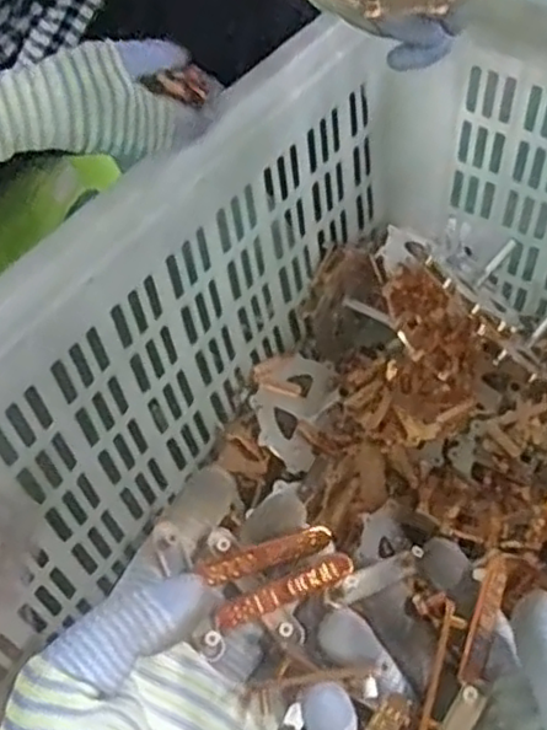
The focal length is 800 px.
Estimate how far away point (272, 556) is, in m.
0.318
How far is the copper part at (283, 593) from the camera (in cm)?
31.6
